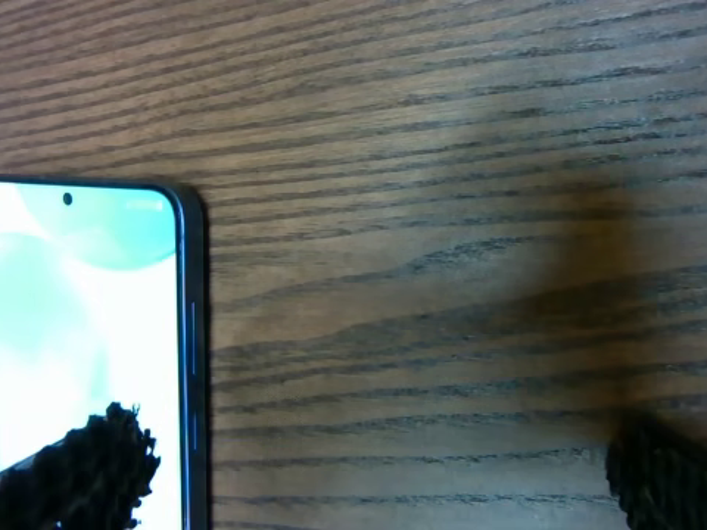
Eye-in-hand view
Q: Compute the x-y correction (end-effector frame, no approach) needed to point the gripper at the phone.
a. 7.9 centimeters left, 2.4 centimeters down
b. 7.9 centimeters left, 2.4 centimeters up
c. 7.9 centimeters right, 2.4 centimeters up
d. 7.9 centimeters right, 2.4 centimeters down
A: b
Q: Report the distance the phone lies ahead of the fingertips along the gripper's heading.
a. 8.2 centimeters
b. 30.4 centimeters
c. 15.8 centimeters
d. 4.3 centimeters
A: d
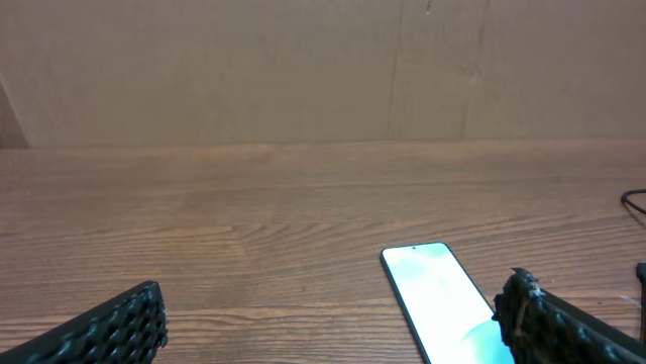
Q: Compute the x-y correction (end-effector frame, no approach) needed to point the gripper at the phone.
a. 10.4 centimeters right, 14.6 centimeters down
b. 10.4 centimeters left, 14.6 centimeters down
c. 10.4 centimeters right, 14.6 centimeters up
d. 10.4 centimeters left, 14.6 centimeters up
A: a
Q: Report the distance the phone lies ahead of the fingertips along the gripper's heading.
a. 28.1 centimeters
b. 13.9 centimeters
c. 3.4 centimeters
d. 6.8 centimeters
A: b
